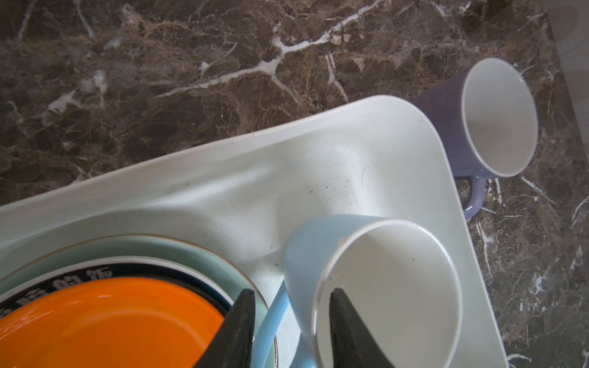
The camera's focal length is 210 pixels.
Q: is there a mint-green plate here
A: yes
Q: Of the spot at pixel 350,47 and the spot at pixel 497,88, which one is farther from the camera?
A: the spot at pixel 350,47
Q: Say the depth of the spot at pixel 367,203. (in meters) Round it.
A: 0.22 m
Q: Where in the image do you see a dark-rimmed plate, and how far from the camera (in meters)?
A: 95,277, 0.13 m
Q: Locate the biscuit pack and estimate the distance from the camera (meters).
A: not in the image
